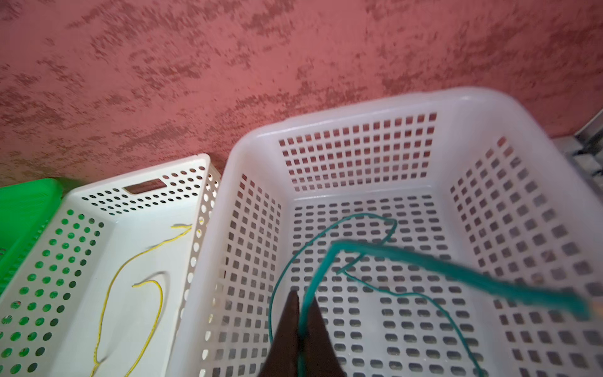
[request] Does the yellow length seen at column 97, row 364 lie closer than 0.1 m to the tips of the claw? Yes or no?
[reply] No
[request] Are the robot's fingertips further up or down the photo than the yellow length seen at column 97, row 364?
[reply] Up
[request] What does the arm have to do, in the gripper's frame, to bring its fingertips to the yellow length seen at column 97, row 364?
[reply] Left 0.242 m / down 0.206 m / forward 0.072 m
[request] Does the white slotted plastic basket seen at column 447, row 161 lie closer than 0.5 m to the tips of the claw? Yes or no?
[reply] Yes
